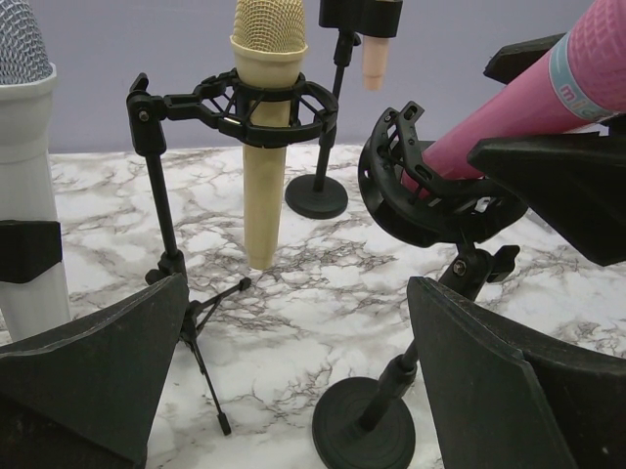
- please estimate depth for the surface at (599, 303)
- About 23.1 in
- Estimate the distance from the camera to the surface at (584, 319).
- About 22.0 in
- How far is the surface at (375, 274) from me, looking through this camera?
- About 22.4 in
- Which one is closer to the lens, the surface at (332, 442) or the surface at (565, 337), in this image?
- The surface at (332, 442)
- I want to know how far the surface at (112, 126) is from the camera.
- About 26.6 in
